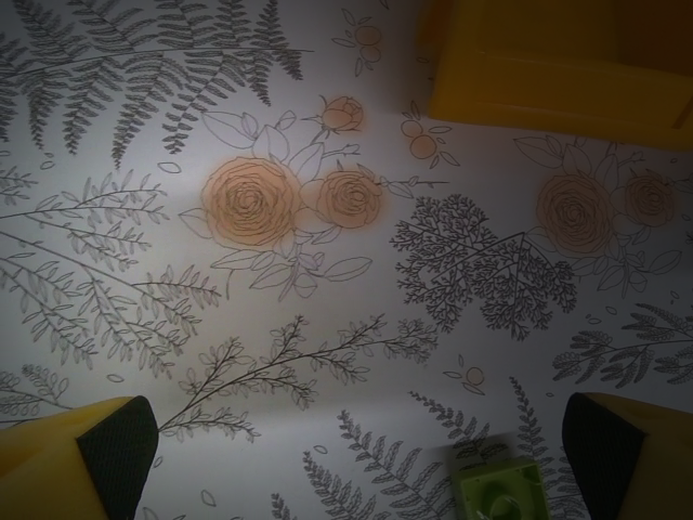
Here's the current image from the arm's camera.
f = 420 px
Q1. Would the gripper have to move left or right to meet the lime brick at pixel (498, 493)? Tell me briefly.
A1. Pretty sure it's right.

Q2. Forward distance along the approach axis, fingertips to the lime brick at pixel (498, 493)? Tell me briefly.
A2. The lime brick at pixel (498, 493) is 3.2 cm ahead.

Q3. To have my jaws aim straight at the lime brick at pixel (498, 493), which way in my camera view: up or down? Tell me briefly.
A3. It's down.

